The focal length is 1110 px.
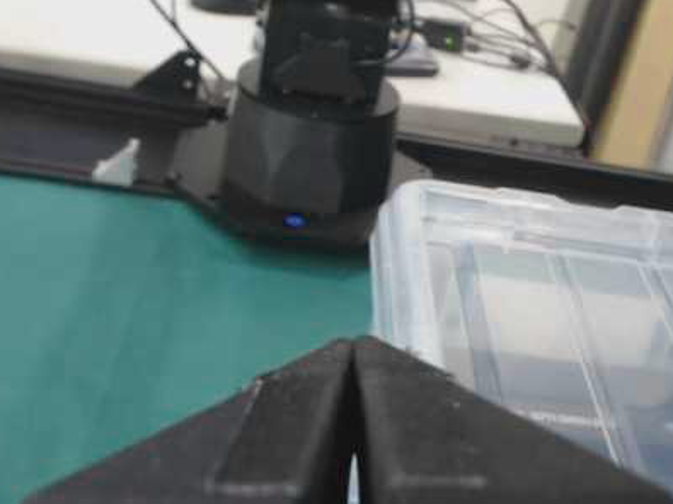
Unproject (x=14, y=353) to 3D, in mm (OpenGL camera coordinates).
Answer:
(-153, -48, -527)

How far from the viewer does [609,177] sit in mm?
822

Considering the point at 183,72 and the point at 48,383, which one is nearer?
the point at 48,383

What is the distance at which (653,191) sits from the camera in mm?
828

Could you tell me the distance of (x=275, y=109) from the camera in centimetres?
61.6

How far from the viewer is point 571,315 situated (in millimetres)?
499

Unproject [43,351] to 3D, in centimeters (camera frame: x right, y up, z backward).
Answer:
(-14.1, -4.8, -53.3)

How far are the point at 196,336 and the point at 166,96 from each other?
321mm

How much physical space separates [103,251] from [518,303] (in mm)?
250

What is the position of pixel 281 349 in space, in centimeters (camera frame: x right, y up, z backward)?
(-2.8, -5.0, -56.0)

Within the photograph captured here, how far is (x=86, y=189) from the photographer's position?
2.268ft

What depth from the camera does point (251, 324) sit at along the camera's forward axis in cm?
57.7

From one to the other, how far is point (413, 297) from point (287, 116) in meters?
0.239

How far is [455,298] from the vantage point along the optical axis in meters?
0.491

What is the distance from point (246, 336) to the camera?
1.861ft

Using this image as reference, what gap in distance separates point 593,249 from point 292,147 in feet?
0.667

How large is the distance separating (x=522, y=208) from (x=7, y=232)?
30.7cm

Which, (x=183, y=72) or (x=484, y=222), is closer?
(x=484, y=222)

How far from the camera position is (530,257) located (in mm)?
488

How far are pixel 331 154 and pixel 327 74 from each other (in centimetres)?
4.7

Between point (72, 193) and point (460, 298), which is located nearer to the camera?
point (460, 298)
